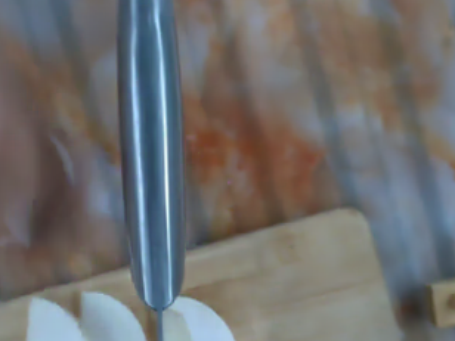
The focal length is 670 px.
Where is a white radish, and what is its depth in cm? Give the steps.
Location: (111, 325)
Opposite edges: (83, 327), (141, 327)
Apparent size = 141 - 83 = 58 px
Physical size ≈ 3.0 cm
Depth = focal length · physical size / apparent size = 670 · 3.0 / 58 = 34.7 cm
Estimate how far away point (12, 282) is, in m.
0.364
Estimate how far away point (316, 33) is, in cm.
35.0
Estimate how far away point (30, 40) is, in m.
0.356
